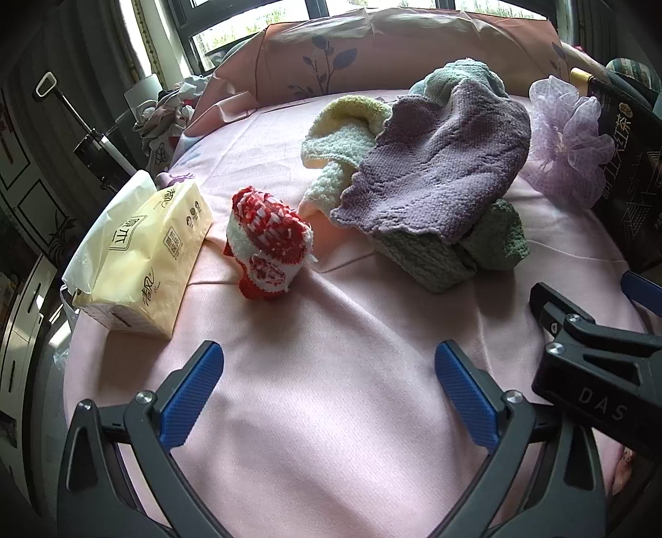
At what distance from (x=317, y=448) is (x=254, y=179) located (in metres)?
0.25

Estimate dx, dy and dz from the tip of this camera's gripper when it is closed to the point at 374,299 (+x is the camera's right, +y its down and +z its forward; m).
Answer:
(0.023, -0.019, 0.005)

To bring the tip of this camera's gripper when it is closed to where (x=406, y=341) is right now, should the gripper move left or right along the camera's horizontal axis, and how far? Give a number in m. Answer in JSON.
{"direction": "right", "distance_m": 0.036}

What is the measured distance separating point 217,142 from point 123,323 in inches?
13.43

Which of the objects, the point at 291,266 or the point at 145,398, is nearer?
the point at 145,398

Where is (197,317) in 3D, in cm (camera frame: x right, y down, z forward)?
(-9.0, 3.1, 15.2)

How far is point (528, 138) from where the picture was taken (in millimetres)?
110

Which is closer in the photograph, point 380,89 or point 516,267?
point 516,267

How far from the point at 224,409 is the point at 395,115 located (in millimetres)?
216

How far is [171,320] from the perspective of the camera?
14.7 centimetres

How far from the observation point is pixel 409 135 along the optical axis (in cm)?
15.8

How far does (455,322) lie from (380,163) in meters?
0.11

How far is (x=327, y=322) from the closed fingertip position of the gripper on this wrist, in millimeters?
8

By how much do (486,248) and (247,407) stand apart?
145 millimetres

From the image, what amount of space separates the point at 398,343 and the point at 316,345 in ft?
0.13

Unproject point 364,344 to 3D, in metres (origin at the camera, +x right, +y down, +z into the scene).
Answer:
(0.016, 0.036, 0.119)

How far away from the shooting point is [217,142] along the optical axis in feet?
1.16

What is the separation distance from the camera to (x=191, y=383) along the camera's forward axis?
7.9 cm

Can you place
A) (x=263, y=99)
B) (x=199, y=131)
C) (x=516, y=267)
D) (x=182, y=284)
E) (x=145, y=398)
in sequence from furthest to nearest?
(x=263, y=99) > (x=199, y=131) > (x=182, y=284) > (x=516, y=267) > (x=145, y=398)

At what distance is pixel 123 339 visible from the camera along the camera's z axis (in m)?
0.15

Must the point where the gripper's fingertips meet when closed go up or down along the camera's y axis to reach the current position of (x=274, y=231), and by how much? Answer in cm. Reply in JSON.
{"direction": "up", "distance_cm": 5.4}

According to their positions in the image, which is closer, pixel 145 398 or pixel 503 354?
pixel 145 398

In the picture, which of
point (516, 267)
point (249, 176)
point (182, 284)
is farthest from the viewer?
point (249, 176)

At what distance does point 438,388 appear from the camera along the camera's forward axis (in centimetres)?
9.7

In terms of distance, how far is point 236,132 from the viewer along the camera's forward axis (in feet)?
1.19

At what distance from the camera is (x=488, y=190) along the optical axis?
4.18 inches

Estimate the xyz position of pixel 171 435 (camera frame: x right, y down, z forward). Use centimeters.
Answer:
(-5.2, 5.4, 5.7)
